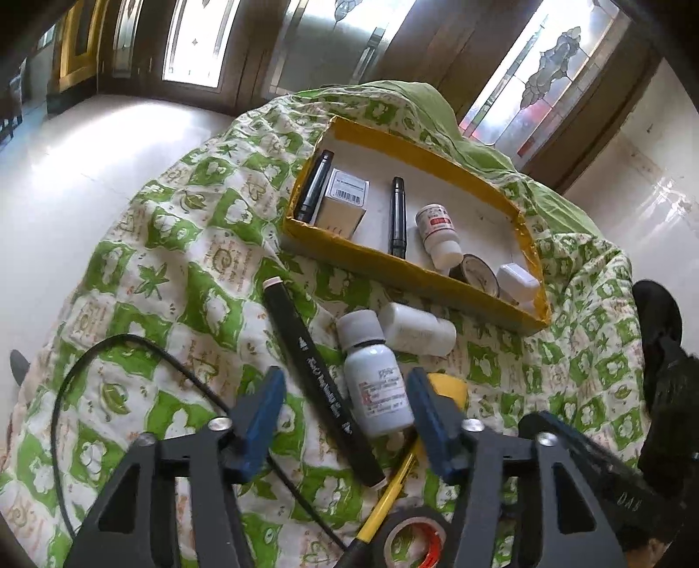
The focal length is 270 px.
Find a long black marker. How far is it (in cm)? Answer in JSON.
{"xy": [319, 385], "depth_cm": 14.7}
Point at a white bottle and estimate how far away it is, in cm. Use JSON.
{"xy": [372, 373], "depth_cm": 15.3}
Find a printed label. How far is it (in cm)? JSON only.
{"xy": [384, 395], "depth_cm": 14.7}
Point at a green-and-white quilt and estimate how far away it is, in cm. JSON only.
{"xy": [178, 271], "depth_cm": 13.8}
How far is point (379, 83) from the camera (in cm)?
33.6
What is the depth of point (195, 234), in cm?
15.6
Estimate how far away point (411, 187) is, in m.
0.302
